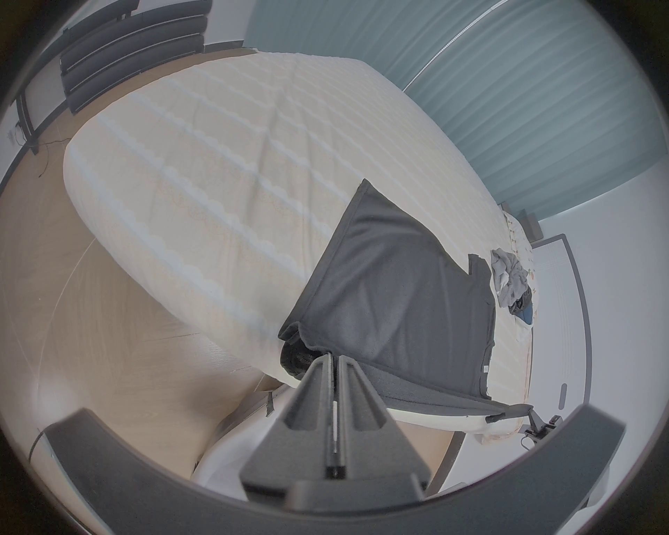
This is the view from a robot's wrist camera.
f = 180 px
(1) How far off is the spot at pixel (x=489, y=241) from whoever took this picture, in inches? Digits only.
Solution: 24.9
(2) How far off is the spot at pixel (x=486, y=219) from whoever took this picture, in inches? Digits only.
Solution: 28.3
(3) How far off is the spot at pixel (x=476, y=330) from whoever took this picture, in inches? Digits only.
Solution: 15.6
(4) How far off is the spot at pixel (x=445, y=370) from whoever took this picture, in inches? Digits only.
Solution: 12.0
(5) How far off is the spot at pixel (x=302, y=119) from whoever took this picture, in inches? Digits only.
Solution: 11.9
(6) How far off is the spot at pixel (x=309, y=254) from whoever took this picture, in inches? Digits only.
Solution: 9.3
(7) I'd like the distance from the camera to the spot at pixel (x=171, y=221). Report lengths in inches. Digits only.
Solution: 6.4
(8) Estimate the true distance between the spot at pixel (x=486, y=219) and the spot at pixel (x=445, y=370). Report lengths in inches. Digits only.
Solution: 32.2
